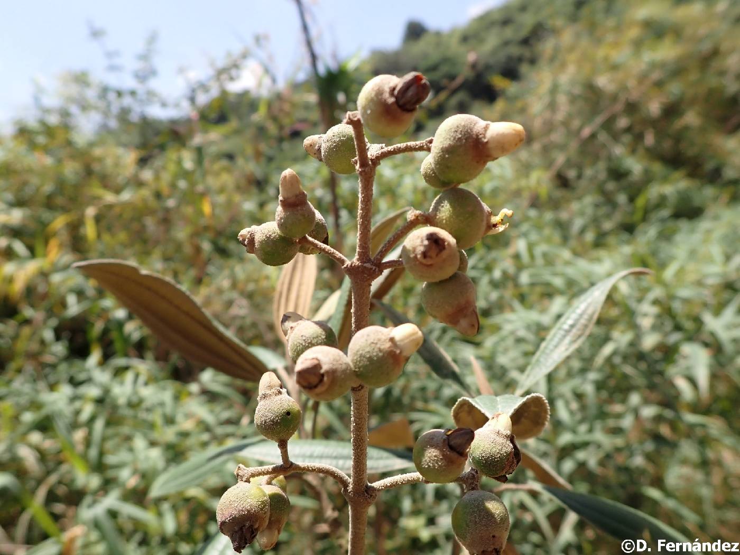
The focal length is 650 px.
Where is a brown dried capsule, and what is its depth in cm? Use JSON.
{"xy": [453, 303], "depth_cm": 8.6}
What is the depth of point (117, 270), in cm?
14.3
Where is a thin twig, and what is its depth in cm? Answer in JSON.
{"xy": [290, 470], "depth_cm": 9.7}
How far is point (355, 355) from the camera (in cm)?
8.5
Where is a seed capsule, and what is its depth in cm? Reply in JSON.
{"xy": [471, 146], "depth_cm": 8.6}
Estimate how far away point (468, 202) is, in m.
0.086
